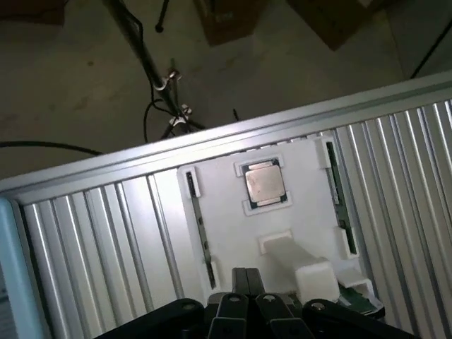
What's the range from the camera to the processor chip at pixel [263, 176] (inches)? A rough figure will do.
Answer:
The processor chip at pixel [263, 176] sits about 13 in away.
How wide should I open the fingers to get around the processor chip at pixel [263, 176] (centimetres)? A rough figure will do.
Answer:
I'd estimate 4 cm.
